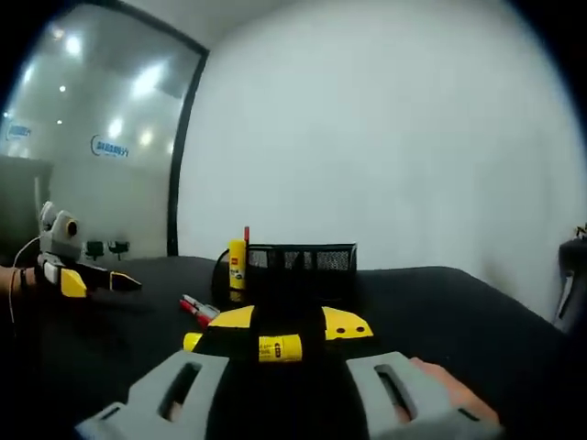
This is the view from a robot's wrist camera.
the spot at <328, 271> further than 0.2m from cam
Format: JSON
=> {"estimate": true}
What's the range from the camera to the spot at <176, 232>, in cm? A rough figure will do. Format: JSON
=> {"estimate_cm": 93}
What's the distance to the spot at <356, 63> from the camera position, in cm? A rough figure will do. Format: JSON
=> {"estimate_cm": 56}
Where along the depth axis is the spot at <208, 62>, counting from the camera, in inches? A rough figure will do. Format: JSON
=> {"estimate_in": 38}
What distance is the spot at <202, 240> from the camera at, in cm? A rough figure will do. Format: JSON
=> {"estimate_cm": 84}
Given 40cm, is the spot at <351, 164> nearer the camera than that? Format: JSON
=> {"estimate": false}
